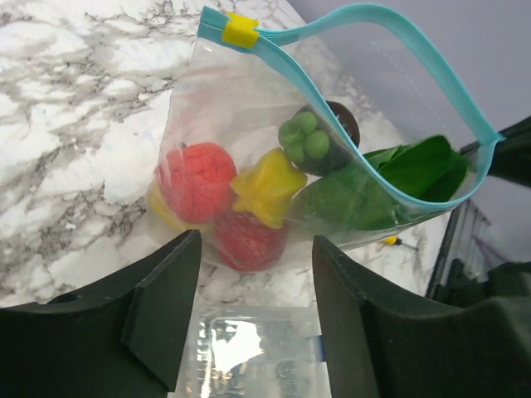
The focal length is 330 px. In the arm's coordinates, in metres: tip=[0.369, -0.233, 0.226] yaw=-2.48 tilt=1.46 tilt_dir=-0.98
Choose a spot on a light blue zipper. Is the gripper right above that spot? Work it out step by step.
Light blue zipper: at (266, 49)
Where the gripper would land: (151, 326)
Gap right in the picture ~ -0.016 m (as if seen from straight overhead; perspective puts the point's pixel right of the landing spot)
Gap up in the picture ~ 0.084 m
Picture right, in the arm's axes = (cos(yaw), sin(yaw)) = (cos(-2.48), sin(-2.48)) = (-0.789, -0.614)
Picture up, in the arm's axes = (-sin(yaw), cos(yaw)) = (0.614, -0.789)
Move = gap right * picture right + gap up * picture up = -0.016 * (-0.789, -0.614) + 0.084 * (0.614, -0.789) = (0.064, -0.056) m
Goal = tip + move = (0.369, -0.233) + (0.064, -0.056) = (0.433, -0.289) m
Distance to move = sqrt(0.064**2 + (-0.056)**2) = 0.085 m
Lined up (within 0.02 m)? 0.085 >= 0.02, so no
